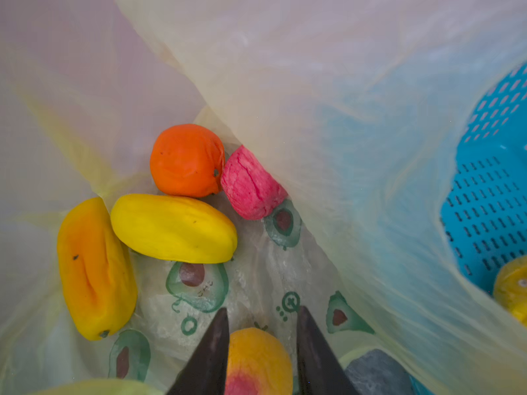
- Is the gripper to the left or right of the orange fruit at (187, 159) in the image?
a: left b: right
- b
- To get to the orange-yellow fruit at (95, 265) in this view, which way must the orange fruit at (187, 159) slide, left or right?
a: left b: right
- a
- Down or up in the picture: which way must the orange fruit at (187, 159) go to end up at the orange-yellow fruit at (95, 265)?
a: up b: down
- b
